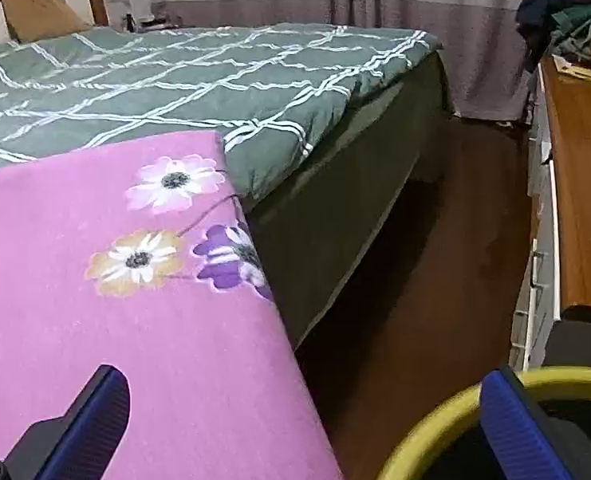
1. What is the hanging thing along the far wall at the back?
It looks like a greyish-purple curtain.
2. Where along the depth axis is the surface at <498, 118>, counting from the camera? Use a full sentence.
The surface at <498, 118> has a depth from the camera of 2.61 metres.
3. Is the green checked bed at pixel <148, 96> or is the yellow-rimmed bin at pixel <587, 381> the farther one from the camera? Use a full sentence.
In terms of distance to the camera, between the green checked bed at pixel <148, 96> and the yellow-rimmed bin at pixel <587, 381> the larger belongs to the green checked bed.
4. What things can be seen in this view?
There is a pink cloth with flowers on it, a bed with a green and white cover, a curtain, a wooden-topped piece of furniture with drawers, a round yellow rim and two gripper fingers.
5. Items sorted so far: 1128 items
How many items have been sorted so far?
So far, 1128 items have been sorted.
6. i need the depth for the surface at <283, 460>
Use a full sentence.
Along the camera's viewing axis, the surface at <283, 460> is 0.18 metres out.
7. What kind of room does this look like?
a bedroom
